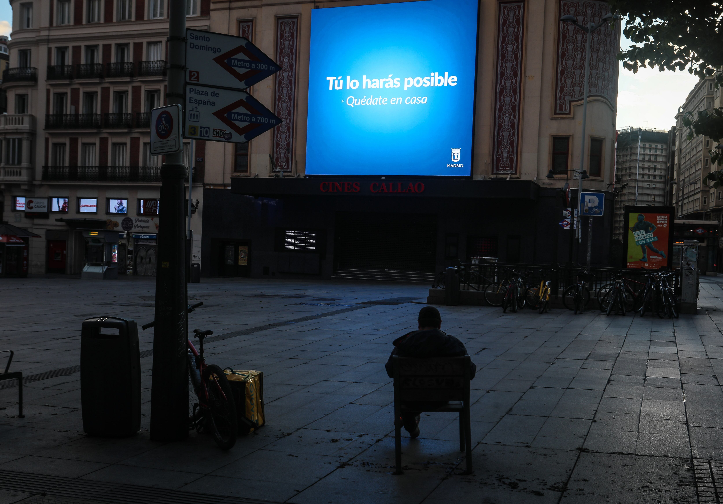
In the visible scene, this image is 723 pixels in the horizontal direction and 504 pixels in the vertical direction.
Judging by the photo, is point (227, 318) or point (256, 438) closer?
point (256, 438)

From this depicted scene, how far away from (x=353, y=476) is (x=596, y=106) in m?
32.0

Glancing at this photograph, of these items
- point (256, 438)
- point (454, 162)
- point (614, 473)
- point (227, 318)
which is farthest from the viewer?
point (454, 162)

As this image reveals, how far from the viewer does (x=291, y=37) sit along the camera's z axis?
123 feet

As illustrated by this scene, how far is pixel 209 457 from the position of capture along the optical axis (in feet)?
17.3

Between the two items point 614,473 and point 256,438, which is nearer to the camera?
point 614,473

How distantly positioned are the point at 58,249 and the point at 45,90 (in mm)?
10617

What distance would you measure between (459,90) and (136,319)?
23.5 m

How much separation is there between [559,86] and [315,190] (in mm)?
13256

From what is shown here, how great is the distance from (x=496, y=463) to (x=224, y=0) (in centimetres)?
3842

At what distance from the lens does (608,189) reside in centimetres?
3484

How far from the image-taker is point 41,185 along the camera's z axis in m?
43.9

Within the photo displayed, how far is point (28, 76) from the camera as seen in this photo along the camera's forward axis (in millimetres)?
44406

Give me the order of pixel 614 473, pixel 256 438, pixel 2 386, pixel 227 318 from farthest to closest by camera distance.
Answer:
pixel 227 318
pixel 2 386
pixel 256 438
pixel 614 473

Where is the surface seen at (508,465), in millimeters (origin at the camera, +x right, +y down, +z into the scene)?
(1126, 1641, 5133)

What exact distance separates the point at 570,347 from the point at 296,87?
29.0m

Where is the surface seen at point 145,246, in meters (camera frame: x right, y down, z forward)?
(-13.46, -0.37, 41.69)

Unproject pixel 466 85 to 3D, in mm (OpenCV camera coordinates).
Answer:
(5295, -8406, 33688)

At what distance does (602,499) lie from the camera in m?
4.41

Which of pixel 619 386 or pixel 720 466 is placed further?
pixel 619 386

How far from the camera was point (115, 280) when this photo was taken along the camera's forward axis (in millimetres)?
33812

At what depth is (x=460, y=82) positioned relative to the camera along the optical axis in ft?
111

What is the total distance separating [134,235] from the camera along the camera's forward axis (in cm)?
4184
